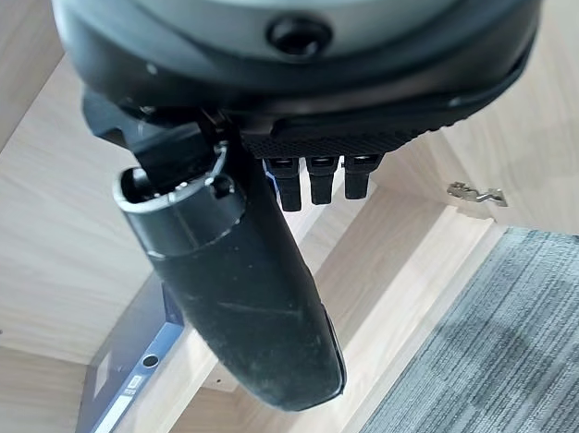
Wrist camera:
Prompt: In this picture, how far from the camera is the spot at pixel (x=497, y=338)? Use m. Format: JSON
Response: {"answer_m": 0.512}

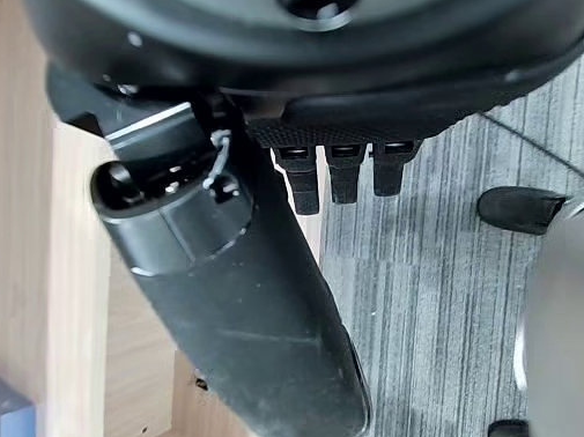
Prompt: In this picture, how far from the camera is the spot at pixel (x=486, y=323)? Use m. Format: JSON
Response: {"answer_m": 0.557}

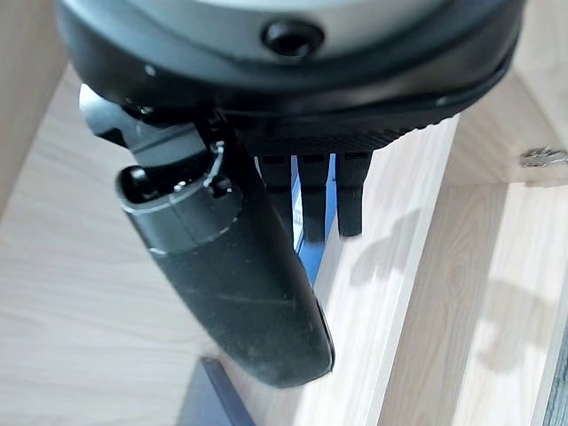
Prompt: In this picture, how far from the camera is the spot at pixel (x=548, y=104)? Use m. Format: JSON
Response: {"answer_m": 0.310}

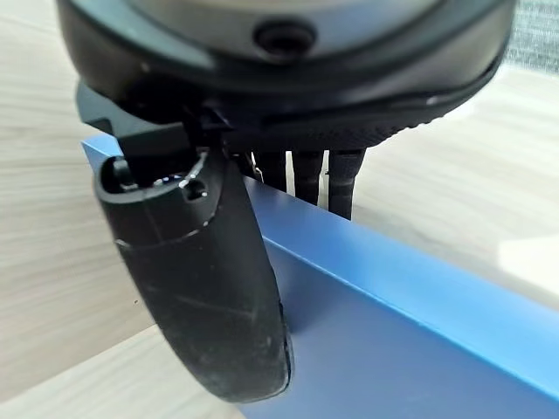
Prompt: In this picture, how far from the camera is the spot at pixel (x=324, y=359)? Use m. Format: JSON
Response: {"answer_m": 0.105}

